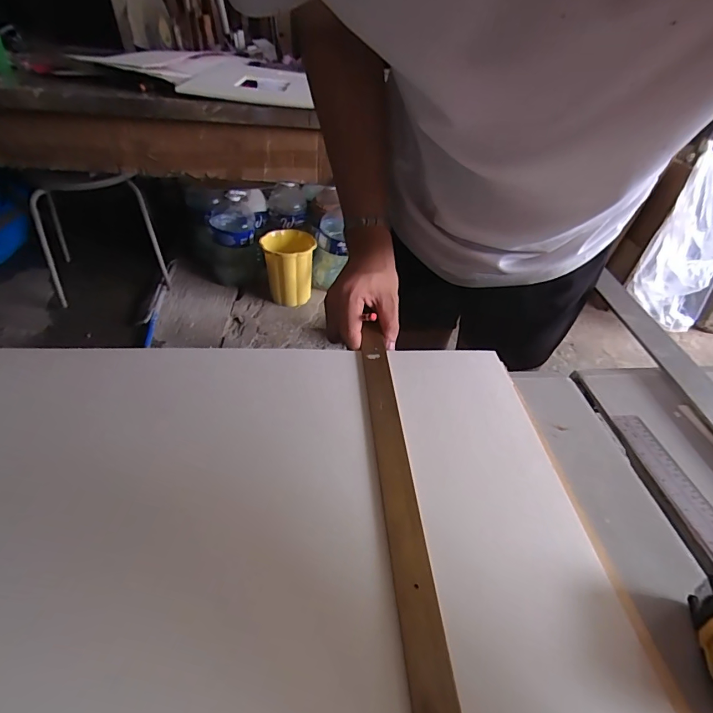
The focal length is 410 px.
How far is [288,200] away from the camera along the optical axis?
181.9 cm

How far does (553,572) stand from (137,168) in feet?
4.50

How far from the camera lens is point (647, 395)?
408 mm

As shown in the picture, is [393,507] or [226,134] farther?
[226,134]

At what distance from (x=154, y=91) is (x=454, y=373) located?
1166 mm

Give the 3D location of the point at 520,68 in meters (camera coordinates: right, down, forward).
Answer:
(0.083, -0.146, 0.209)

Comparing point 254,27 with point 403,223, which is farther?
point 254,27

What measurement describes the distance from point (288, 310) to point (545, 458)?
1.48 meters

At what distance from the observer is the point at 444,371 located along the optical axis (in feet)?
1.35

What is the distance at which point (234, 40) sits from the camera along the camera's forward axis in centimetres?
227.2

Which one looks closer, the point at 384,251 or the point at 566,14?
the point at 566,14

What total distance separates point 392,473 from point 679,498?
22.6 centimetres

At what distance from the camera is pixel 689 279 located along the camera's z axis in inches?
56.13

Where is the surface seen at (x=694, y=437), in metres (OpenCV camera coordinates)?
(0.305, 0.073, 0.373)

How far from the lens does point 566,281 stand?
1.610 feet

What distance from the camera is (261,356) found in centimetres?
40.4

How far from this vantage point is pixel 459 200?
408 mm

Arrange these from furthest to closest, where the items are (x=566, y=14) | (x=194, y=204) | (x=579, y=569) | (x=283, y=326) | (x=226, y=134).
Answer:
(x=194, y=204), (x=283, y=326), (x=226, y=134), (x=579, y=569), (x=566, y=14)

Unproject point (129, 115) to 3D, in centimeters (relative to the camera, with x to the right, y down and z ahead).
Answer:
(-59.0, -62.8, 107.6)

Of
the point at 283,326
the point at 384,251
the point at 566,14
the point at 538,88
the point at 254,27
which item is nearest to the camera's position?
the point at 566,14

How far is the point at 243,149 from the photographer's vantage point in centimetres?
115.9

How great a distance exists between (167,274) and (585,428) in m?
1.73

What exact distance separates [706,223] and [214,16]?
253.3 centimetres
